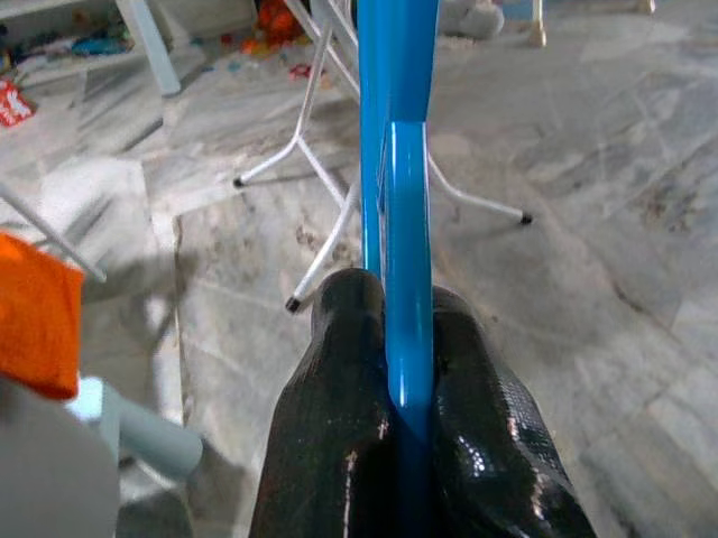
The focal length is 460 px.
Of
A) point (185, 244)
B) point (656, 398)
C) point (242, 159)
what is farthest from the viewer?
point (242, 159)

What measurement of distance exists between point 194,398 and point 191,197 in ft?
2.054

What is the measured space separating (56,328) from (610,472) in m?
0.772

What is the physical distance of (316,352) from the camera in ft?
0.219

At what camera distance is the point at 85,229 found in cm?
123.3

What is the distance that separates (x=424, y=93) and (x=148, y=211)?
52.67 inches

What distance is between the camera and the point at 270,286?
1023 mm

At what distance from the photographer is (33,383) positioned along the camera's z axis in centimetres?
30.4

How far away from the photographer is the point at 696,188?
1.080 meters

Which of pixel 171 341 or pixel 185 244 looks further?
pixel 185 244

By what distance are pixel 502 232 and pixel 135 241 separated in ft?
3.035

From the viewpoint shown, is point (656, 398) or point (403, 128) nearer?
point (403, 128)

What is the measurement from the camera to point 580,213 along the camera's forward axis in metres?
1.062

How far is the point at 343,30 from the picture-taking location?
2.150 feet

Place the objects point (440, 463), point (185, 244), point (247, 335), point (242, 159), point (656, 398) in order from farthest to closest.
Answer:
1. point (242, 159)
2. point (185, 244)
3. point (247, 335)
4. point (656, 398)
5. point (440, 463)

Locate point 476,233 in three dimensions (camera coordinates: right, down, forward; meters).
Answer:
(0.262, -0.083, 1.054)

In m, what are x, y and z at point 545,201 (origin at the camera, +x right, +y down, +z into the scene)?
(0.445, -0.167, 1.102)

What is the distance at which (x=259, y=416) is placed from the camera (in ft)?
2.703

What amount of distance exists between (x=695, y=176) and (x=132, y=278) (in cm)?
139.6

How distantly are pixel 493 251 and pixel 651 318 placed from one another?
0.331m

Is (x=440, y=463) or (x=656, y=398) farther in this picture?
(x=656, y=398)

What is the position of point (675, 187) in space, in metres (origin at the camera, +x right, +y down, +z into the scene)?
(0.757, -0.199, 1.090)

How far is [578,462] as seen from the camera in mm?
723
